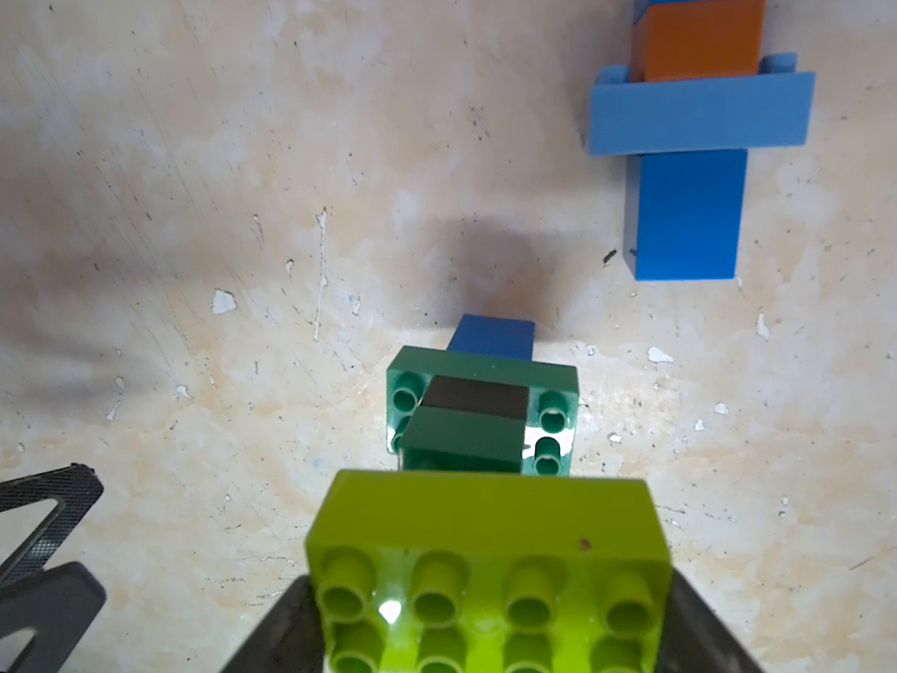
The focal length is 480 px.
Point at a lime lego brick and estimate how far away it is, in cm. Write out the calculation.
Pixel: (475, 575)
Opposite edges: (311, 575), (667, 592)
Apparent size = sqrt((667 - 311)^2 + (592 - 575)^2) = 356 px
True size: about 6.3 cm
Depth = focal length * true size / apparent size = 480 * 6.3 / 356 = 8.5 cm
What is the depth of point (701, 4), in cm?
13.8
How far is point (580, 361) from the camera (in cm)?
21.0
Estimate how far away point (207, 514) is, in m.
0.27
